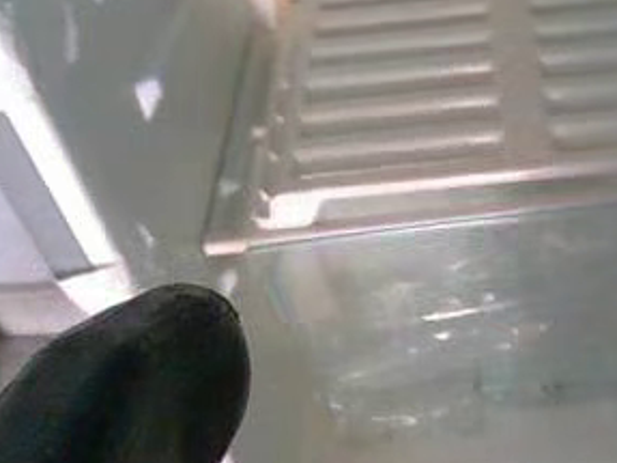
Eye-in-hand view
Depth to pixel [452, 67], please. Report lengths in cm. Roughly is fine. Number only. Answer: 55
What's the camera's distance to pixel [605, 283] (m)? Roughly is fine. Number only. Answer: 0.54
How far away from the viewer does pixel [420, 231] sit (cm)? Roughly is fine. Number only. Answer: 49
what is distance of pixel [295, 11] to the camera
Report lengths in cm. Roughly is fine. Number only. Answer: 64
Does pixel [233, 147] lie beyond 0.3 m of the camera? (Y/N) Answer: Y
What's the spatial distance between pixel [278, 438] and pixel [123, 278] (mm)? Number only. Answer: 233
